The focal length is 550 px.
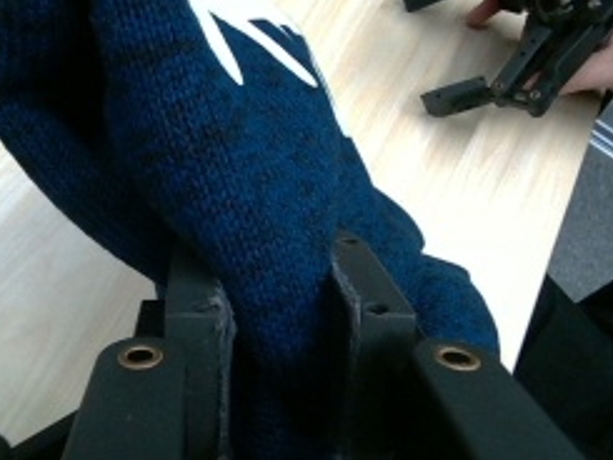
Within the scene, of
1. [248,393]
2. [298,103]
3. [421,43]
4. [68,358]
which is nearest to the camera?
[248,393]

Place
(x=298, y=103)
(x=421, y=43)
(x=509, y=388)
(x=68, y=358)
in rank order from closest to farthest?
(x=509, y=388)
(x=298, y=103)
(x=68, y=358)
(x=421, y=43)

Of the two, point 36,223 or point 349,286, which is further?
point 36,223

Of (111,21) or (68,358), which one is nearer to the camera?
(111,21)

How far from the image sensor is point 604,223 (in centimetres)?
133.7

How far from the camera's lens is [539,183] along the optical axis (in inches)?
16.20

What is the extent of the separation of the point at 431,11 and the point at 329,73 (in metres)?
0.118

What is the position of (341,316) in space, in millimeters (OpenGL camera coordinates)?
(5, -13, -86)

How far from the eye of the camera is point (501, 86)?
0.363m

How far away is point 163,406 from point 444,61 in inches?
16.29

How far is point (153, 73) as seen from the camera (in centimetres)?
8.0

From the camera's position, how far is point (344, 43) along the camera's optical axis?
0.402 metres

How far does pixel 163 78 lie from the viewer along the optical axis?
0.081 metres

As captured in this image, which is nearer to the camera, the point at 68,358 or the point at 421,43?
the point at 68,358

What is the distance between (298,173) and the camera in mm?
98

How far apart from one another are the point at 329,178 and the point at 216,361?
0.049 m

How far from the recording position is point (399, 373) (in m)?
0.080

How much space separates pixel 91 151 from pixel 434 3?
1.357 feet

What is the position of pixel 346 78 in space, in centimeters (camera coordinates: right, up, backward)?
(2.6, 10.5, -38.9)

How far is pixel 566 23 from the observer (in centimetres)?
36.0

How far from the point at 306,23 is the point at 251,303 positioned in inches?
13.71

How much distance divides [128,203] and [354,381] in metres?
0.051

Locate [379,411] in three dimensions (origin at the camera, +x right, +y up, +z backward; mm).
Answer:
(10, -27, -83)
